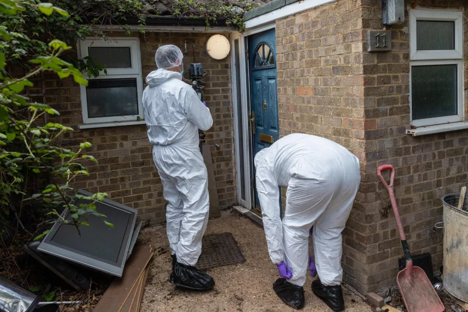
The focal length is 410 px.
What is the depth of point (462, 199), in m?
3.740
